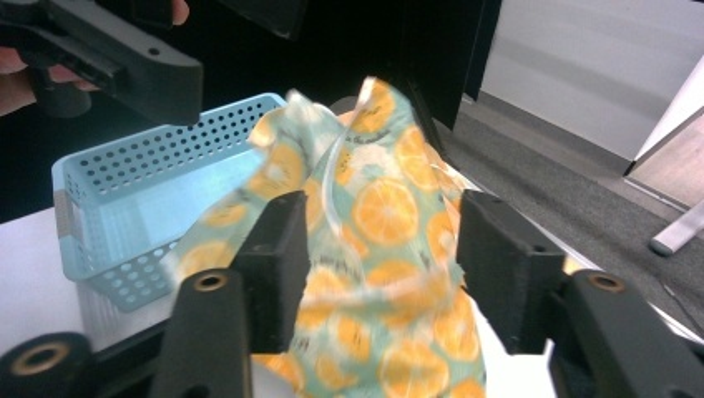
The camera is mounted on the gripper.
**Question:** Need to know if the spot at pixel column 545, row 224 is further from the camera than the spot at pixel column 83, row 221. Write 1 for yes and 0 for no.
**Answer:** 1

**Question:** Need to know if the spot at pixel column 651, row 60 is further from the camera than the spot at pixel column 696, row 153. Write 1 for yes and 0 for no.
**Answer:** 0

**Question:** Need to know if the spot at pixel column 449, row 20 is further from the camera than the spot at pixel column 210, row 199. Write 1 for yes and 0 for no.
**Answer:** 1

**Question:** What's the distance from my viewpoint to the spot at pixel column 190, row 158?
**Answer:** The depth of the spot at pixel column 190, row 158 is 0.53 m.

